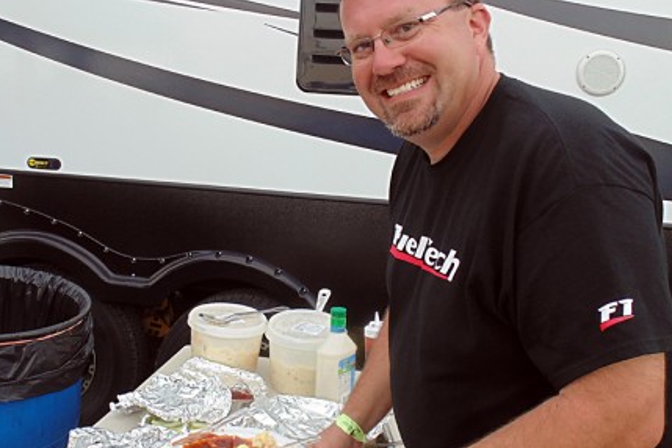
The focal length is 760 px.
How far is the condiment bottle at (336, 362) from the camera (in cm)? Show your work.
Edge pixels: (338, 306), (334, 401)
Real span ~ 27.3 cm
Span in the image = sqrt((338 - 334)**2 + (401 - 306)**2) = 95 px
Depth = focal length * real span / span in the image = 760 * 27.3 / 95 = 218.4 cm
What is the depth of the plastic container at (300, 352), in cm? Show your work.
Edge pixels: (297, 309), (297, 396)
Real span ~ 25.8 cm
Span in the image = 396 - 309 = 87 px
Depth = focal length * real span / span in the image = 760 * 25.8 / 87 = 225.4 cm
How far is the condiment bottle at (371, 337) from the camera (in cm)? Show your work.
Edge pixels: (378, 312), (365, 362)
Real span ~ 16.2 cm
Span in the image = sqrt((378 - 365)**2 + (362 - 312)**2) = 52 px
Depth = focal length * real span / span in the image = 760 * 16.2 / 52 = 236.8 cm
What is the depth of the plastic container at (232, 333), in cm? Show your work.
Edge pixels: (187, 322), (267, 321)
Real span ~ 25.0 cm
Span in the image = sqrt((267 - 187)**2 + (322 - 321)**2) = 80 px
Depth = focal length * real span / span in the image = 760 * 25.0 / 80 = 237.5 cm
